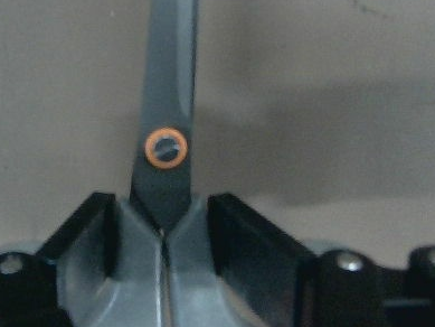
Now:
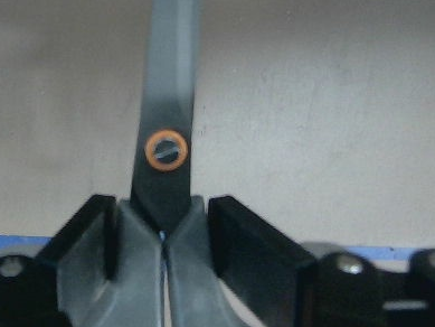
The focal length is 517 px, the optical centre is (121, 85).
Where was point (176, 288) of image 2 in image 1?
moved
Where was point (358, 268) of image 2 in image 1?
on the gripper
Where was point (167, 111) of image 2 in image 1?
moved
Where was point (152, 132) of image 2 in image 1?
moved
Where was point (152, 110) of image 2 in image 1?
moved
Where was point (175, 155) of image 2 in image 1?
moved
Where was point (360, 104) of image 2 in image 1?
out of view
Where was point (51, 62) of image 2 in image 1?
out of view
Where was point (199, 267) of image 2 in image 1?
moved
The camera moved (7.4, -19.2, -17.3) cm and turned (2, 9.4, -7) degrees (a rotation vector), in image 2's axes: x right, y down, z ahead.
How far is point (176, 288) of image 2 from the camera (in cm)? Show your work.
In image 1: it moved, so can't triangulate
Depth by eye: about 11.9 cm
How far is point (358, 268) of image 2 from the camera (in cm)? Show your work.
In image 1: it moves with the camera, so can't triangulate
Depth by eye: about 9.7 cm
